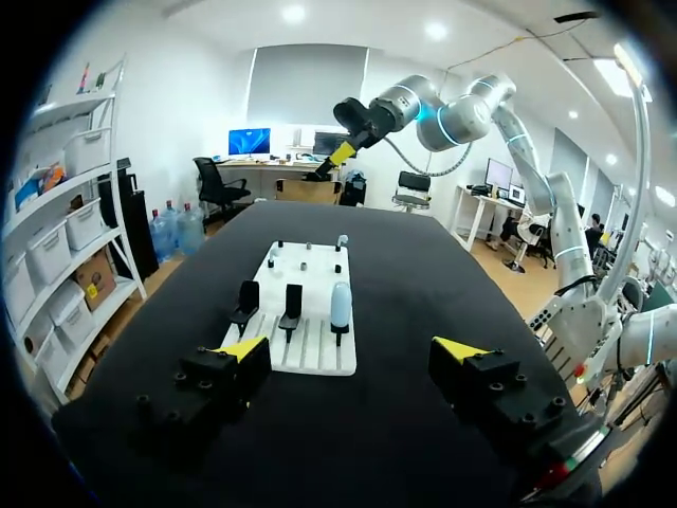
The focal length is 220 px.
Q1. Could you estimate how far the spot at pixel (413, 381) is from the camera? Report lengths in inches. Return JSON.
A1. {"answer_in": 8.5}

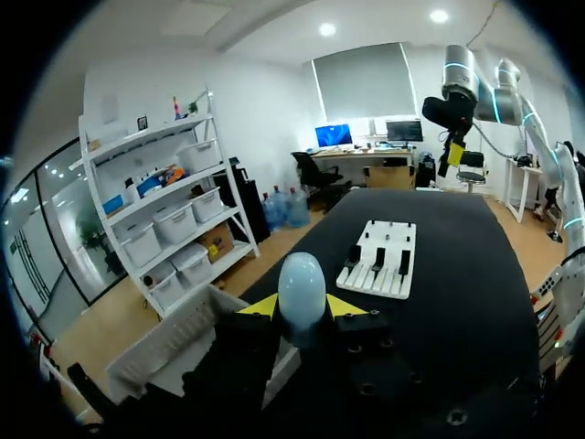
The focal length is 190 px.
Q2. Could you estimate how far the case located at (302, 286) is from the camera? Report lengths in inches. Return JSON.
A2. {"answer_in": 3.4}

